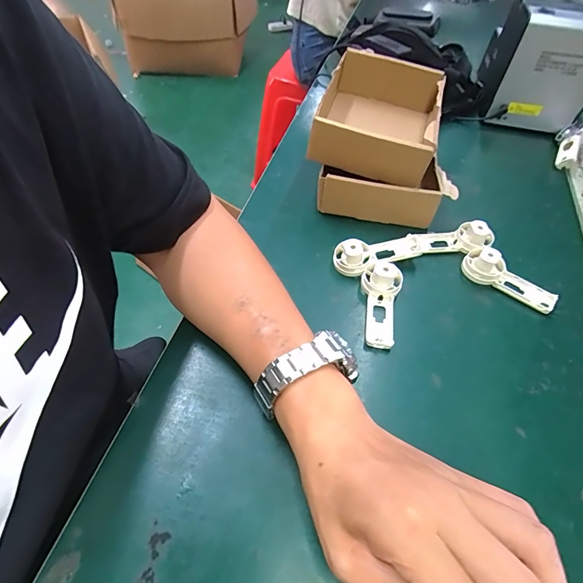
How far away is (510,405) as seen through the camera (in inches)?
12.75

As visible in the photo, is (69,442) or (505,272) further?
(505,272)

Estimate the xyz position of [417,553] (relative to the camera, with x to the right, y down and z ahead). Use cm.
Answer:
(5.8, 12.1, 17.5)

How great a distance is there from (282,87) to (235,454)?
127.5 cm

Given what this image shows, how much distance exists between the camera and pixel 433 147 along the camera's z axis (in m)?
0.379

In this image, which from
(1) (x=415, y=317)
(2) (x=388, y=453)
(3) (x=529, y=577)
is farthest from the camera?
(1) (x=415, y=317)

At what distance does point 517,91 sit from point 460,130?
98 millimetres

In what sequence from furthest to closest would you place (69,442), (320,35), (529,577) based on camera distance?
(320,35)
(69,442)
(529,577)

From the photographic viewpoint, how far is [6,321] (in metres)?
0.197

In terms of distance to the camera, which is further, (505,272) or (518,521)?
(505,272)

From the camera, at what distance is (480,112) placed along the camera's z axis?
2.025 ft

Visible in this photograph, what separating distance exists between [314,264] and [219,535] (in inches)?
10.29

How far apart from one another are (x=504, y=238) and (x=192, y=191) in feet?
1.140

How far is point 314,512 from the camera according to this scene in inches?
8.95

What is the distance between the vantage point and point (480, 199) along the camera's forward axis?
0.470 m

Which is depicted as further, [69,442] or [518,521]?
[69,442]

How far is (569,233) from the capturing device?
464mm

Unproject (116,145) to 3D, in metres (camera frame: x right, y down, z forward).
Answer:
(-0.120, -0.100, 0.254)

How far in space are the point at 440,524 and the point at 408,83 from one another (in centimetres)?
48.1

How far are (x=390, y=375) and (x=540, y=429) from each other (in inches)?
4.82

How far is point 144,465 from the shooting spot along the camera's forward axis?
277 mm

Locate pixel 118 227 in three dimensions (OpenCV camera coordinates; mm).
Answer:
(-132, -49, 283)

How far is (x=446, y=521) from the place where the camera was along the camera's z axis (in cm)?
18.6
